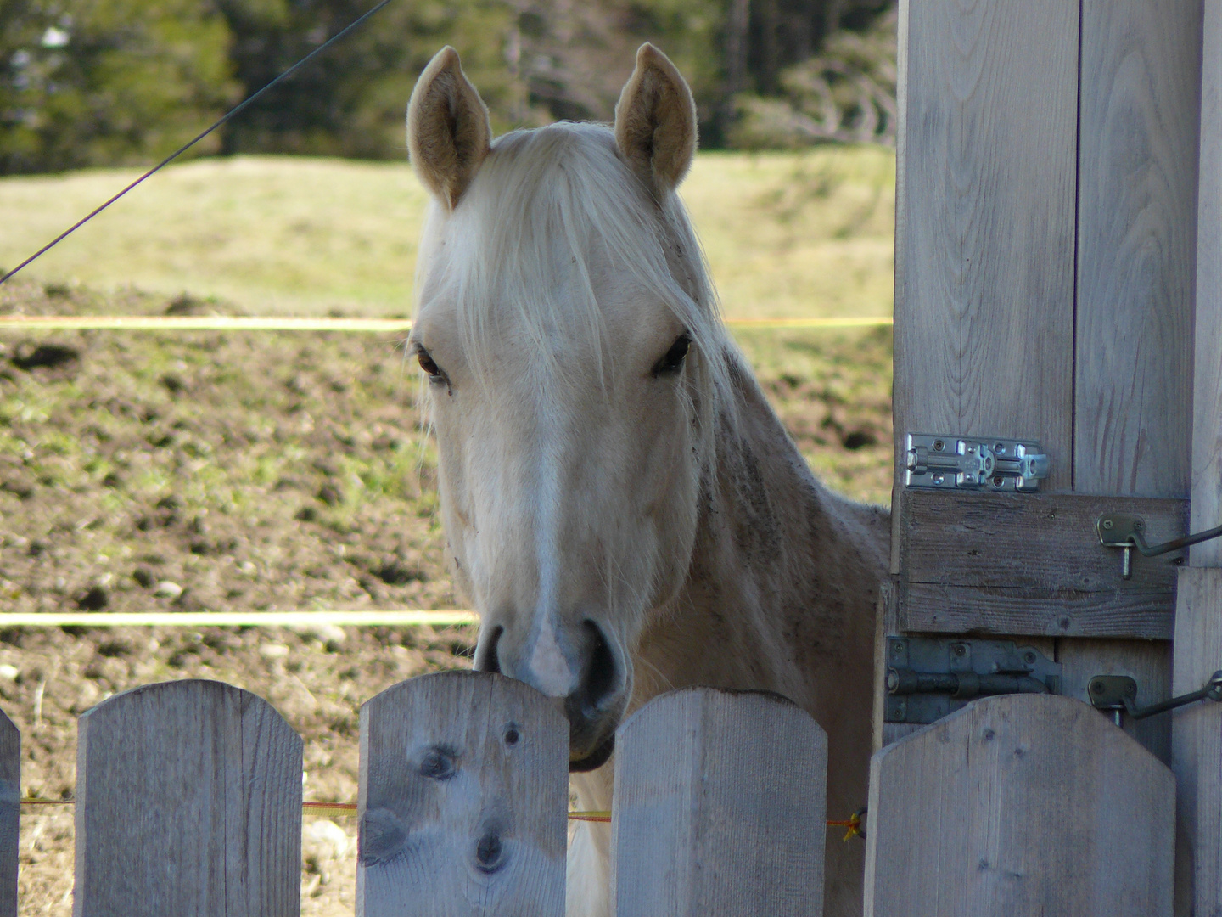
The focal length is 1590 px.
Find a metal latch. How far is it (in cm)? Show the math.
Pixel: (960, 675)
Edge pixels: (888, 683), (1060, 666)
Apparent size = sqrt((1060 - 888)**2 + (683 - 666)**2) = 173 px
Actual size ~ 15.1 cm
Depth = focal length * actual size / apparent size = 1590 * 15.1 / 173 = 138.8 cm
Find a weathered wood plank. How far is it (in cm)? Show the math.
Pixel: (1032, 566)
Edge pixels: (902, 559), (1176, 571)
Apparent size = sqrt((1176 - 902)**2 + (571 - 559)**2) = 274 px
Actual size ~ 23.9 cm
Depth = focal length * actual size / apparent size = 1590 * 23.9 / 274 = 138.7 cm
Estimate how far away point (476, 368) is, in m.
1.55
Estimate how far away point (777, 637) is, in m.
1.80
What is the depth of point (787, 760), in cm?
125.6
